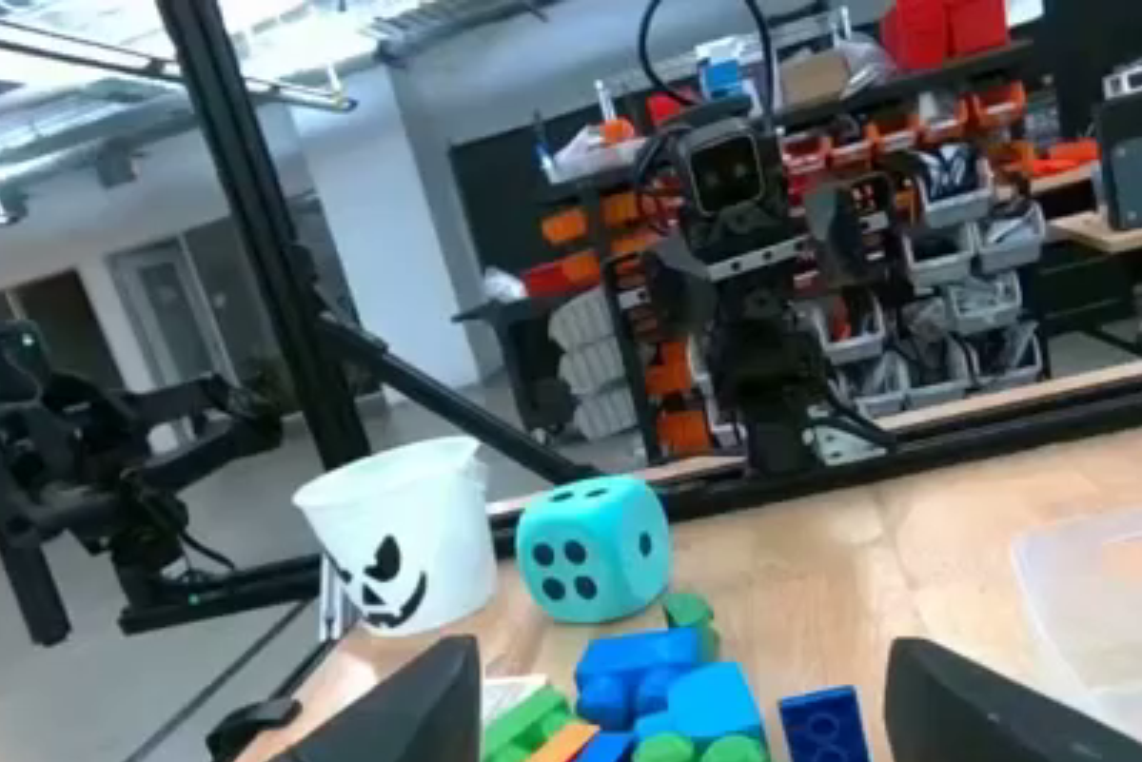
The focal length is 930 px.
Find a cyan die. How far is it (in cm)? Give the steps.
Position in the image: (595, 526)
Endpoints: (519, 570), (669, 532)
Size in the image = √((669 − 519)² + (570 − 532)²) = 155 px
Physical size ≈ 10.7 cm
Depth = focal length × physical size ÷ size in the image = 930 × 10.7 ÷ 155 = 64.2 cm
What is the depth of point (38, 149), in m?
4.776
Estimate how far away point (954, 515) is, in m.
0.636
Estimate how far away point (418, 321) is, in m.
5.226
